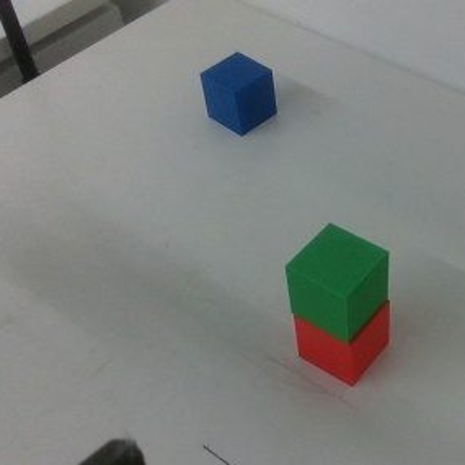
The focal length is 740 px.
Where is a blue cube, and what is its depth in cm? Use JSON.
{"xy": [239, 93], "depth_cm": 70.6}
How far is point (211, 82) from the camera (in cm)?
71.4
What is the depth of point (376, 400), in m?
0.537
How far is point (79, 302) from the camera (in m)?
0.605
